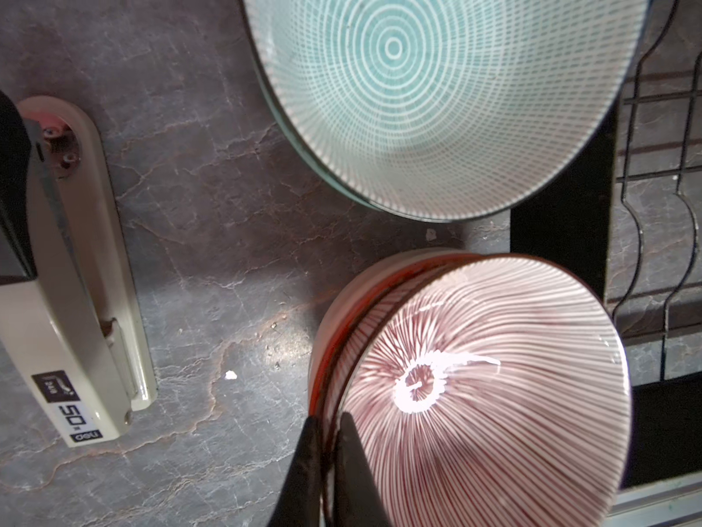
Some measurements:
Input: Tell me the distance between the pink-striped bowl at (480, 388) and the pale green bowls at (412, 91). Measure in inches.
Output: Roughly 5.0 inches.
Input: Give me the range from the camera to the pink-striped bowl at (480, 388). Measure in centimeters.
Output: Roughly 14.6 centimeters.
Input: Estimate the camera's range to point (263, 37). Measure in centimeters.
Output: Roughly 6.5 centimeters.
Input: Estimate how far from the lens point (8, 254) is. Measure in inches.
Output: Roughly 3.7 inches.
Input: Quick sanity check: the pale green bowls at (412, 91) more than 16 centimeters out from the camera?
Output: No.
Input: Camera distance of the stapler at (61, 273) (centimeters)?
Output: Roughly 11.1 centimeters.
